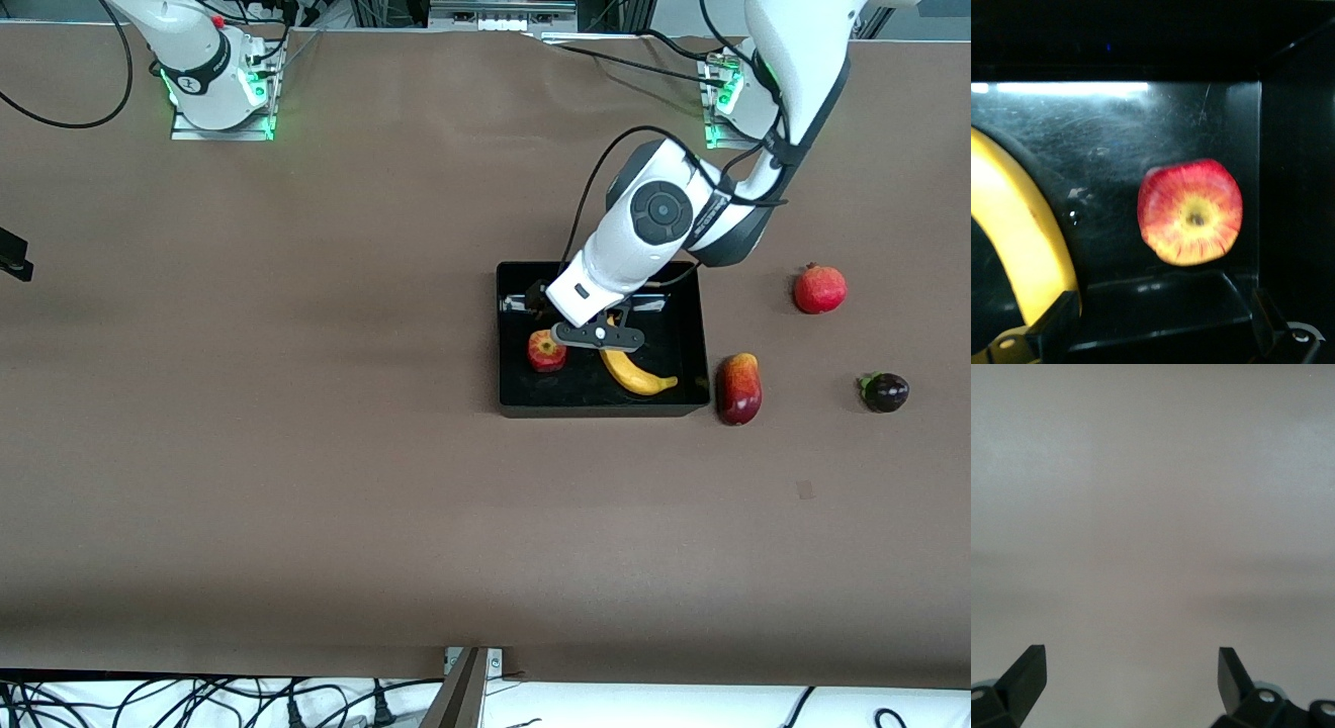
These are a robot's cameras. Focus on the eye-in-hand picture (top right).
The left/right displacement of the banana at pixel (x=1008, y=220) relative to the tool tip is 10 centimeters to the left.
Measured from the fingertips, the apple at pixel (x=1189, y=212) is 5 centimeters away.
